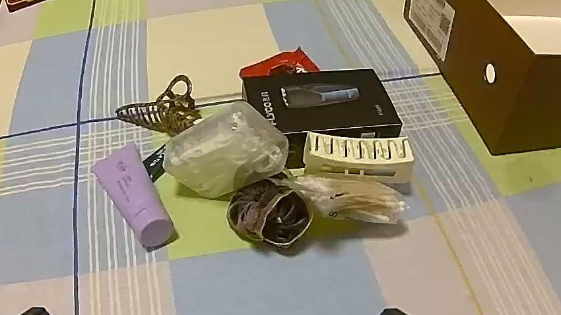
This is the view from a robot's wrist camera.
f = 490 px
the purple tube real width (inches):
1.3
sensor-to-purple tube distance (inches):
15.7
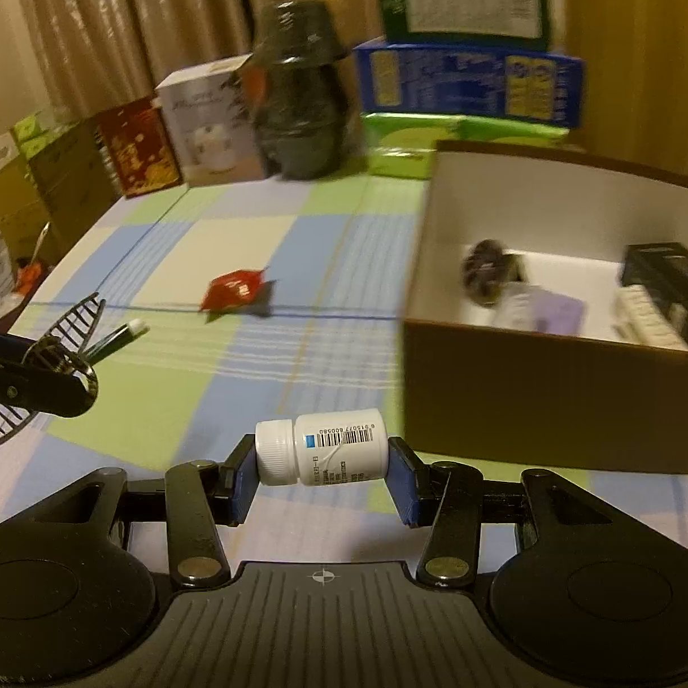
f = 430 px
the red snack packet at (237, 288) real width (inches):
1.3
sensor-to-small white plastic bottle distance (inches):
5.1
